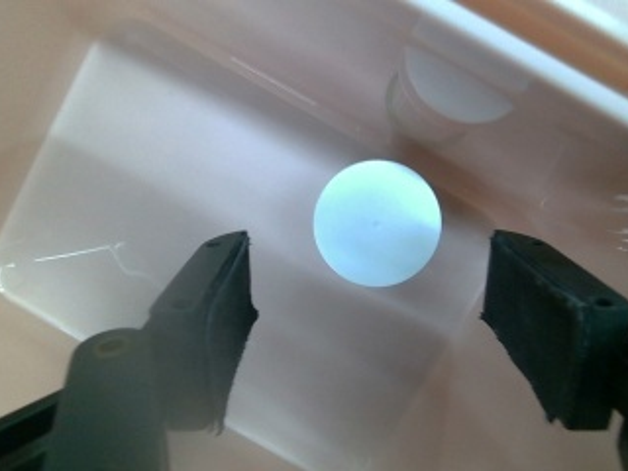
the surface at (385,218) depth (from camera) (mm)	131
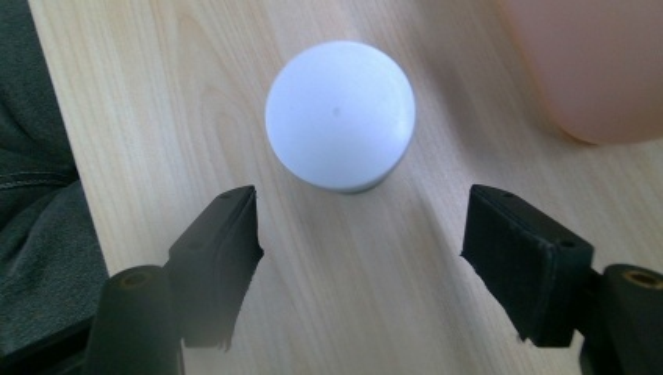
the box located at (594,64) depth (from camera) (mm)	115
